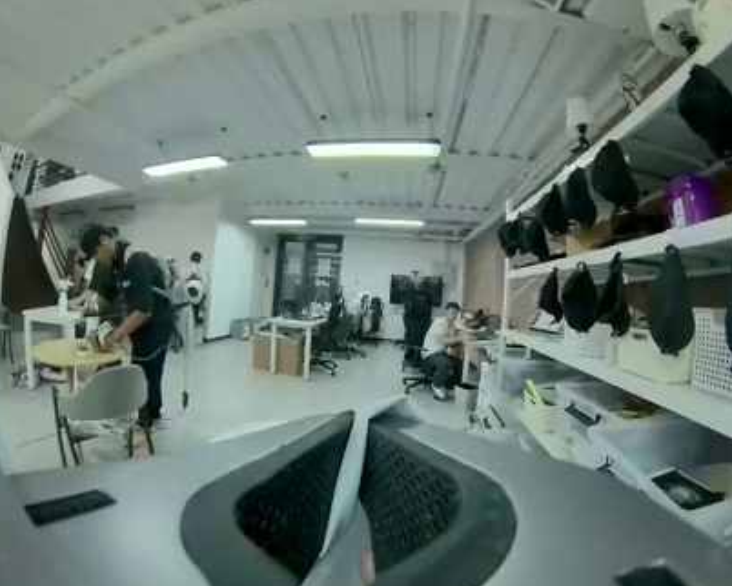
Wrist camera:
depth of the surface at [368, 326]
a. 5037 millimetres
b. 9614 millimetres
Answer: a
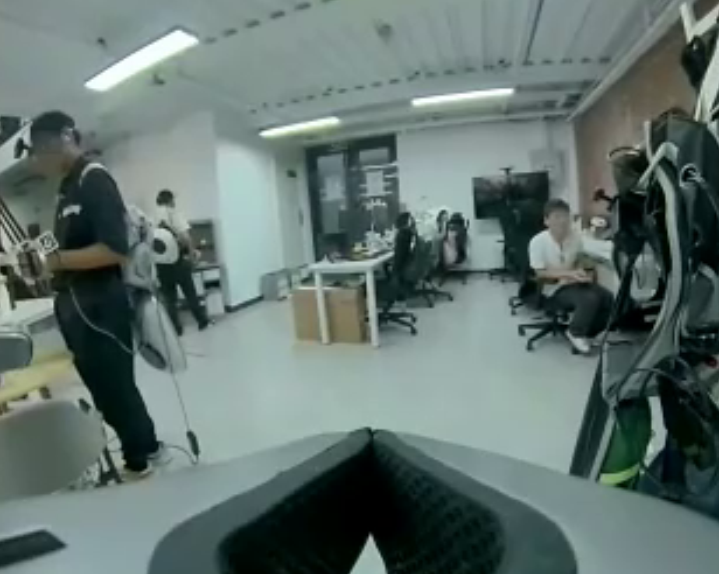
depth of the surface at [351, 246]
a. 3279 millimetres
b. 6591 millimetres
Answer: a
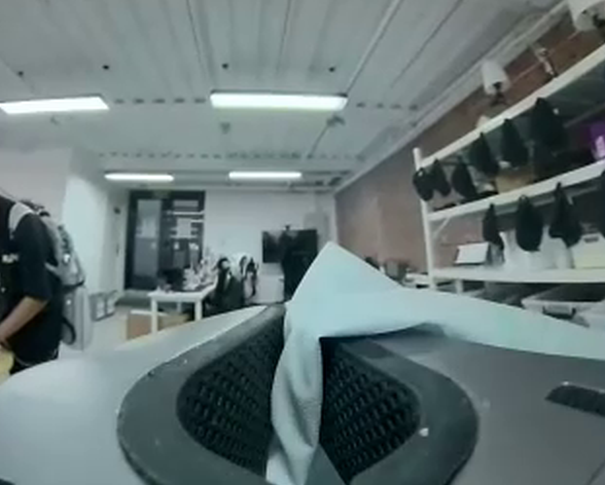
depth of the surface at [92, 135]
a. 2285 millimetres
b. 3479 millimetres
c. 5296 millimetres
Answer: b
